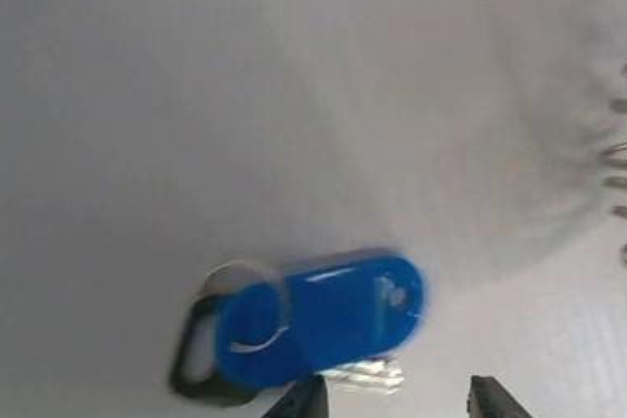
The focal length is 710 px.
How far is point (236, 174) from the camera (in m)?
0.13
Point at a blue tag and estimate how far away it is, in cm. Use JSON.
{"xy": [356, 307], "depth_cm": 15.2}
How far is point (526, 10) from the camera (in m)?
0.15
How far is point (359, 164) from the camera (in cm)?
14.4
